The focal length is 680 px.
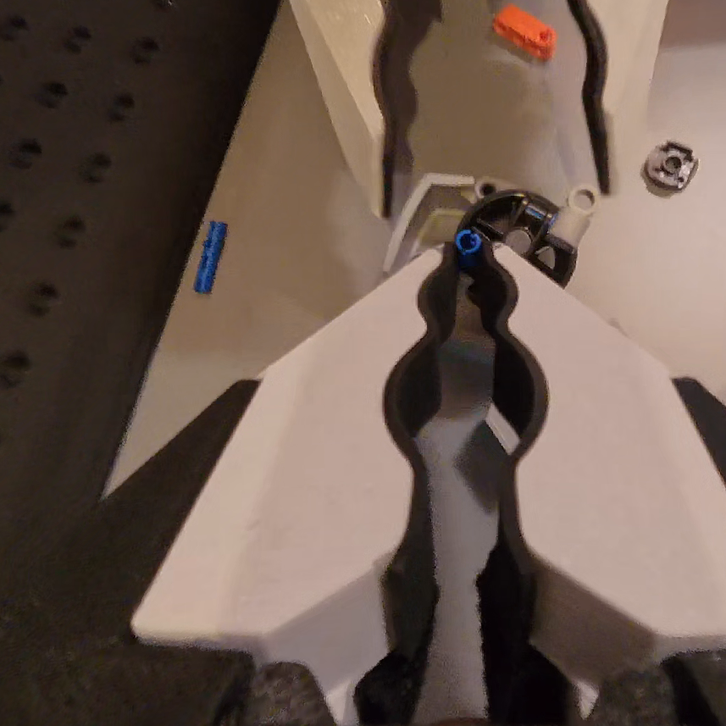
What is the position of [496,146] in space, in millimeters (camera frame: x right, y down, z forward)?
(47, -74, 219)

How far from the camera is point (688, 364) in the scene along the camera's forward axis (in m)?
0.19

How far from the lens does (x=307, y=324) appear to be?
22.0 centimetres

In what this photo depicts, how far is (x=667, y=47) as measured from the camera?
8.45 inches

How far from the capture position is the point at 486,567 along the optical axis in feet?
0.64

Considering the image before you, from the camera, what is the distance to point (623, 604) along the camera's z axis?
0.07m

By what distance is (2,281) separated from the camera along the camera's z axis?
0.717ft

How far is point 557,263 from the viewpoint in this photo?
151mm

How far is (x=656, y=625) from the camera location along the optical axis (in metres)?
0.06

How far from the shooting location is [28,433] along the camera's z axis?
0.21m
